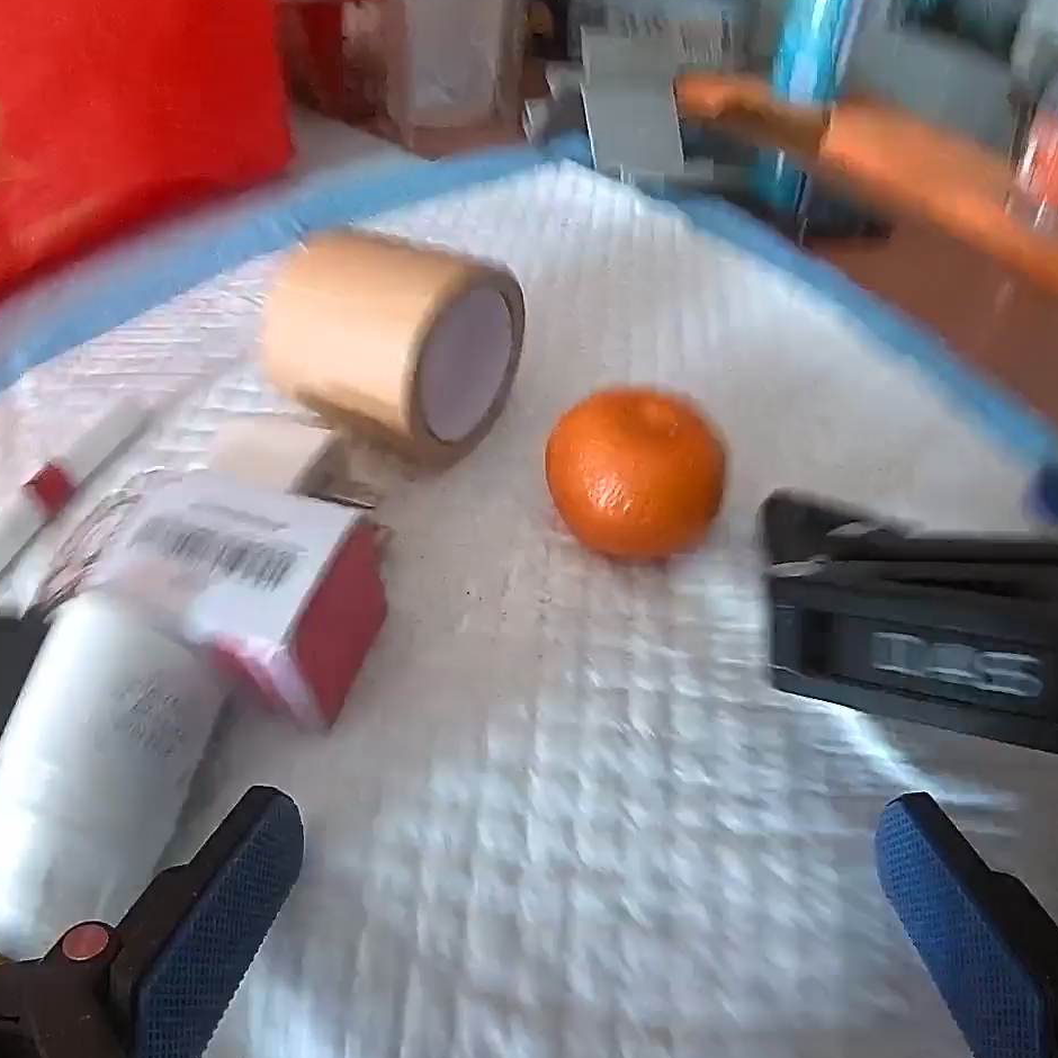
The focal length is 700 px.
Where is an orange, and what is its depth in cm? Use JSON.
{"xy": [637, 467], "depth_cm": 15.2}
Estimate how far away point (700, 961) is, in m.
0.118
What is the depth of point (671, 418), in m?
0.159
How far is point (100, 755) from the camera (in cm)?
9.0
